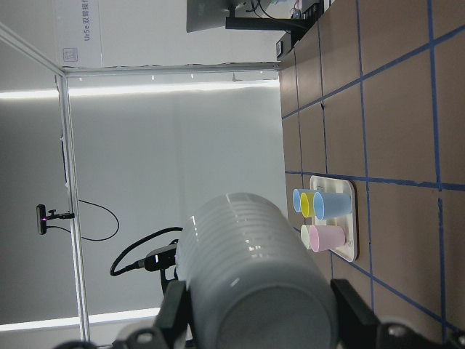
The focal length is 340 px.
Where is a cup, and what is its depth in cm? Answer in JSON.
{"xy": [330, 205], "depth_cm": 87.2}
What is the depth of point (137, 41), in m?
2.381
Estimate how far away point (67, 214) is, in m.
1.425
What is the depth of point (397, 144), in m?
0.679
